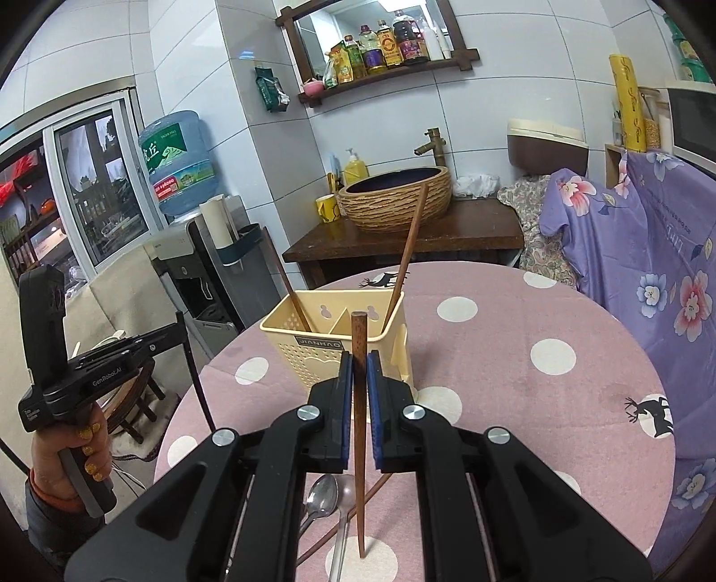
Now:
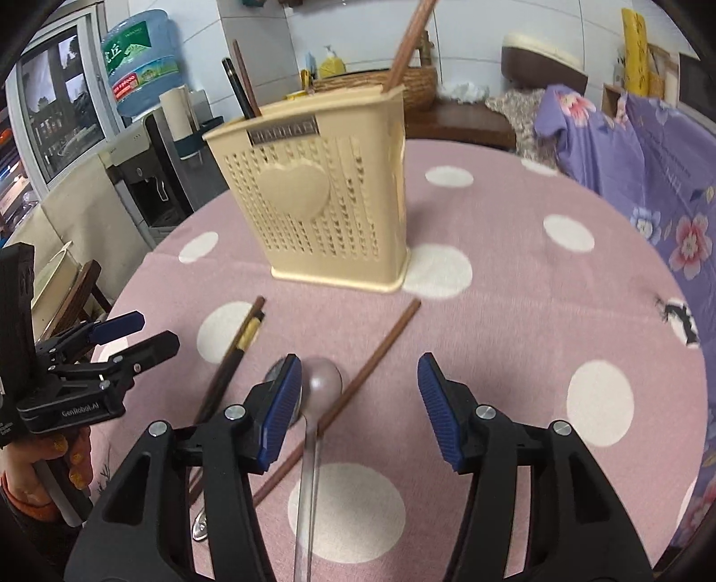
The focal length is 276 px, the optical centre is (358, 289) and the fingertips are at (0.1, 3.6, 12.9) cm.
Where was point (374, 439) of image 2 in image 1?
[382, 523]
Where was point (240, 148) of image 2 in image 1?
[290, 343]
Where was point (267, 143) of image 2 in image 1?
[310, 346]
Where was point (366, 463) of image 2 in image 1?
[380, 536]
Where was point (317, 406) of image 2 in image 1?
[347, 503]
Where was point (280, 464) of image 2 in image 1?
[321, 536]
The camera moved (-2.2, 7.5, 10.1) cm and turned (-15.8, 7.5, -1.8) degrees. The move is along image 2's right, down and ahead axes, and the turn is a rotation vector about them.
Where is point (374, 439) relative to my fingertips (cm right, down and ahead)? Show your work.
In image 1: (382, 523)
Lens distortion: too large to triangulate
Depth ≈ 15.3 cm
Right of the camera ≈ 1.0 cm
Down from the camera ≈ 9.4 cm
From the fingertips = (right, down, depth) − fingertips = (1.0, 9.4, 15.3) − (0.1, 3.6, 12.9) = (0.9, 5.8, 2.4) cm
Between the fingers? no
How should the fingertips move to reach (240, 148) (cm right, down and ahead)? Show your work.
In image 1: (290, 343)
Lens distortion: too large to triangulate
Depth ≈ 16.1 cm
Right of the camera ≈ -8.2 cm
Down from the camera ≈ -9.8 cm
From the fingertips = (right, down, depth) − fingertips = (-8.2, -9.8, 16.1) − (0.1, 3.6, 12.9) = (-8.3, -13.4, 3.2) cm
Between the fingers? no
